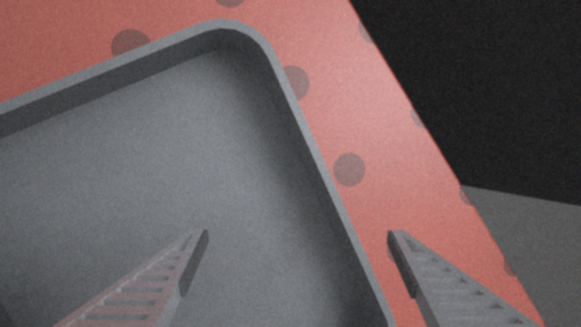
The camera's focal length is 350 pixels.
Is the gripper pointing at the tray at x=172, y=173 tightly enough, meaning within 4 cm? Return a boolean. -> false
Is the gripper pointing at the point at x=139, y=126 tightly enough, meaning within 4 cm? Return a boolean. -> false
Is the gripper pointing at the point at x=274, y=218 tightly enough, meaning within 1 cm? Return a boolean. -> false
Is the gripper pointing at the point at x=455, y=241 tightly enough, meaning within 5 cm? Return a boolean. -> false
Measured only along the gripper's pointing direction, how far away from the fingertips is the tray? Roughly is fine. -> 5 cm
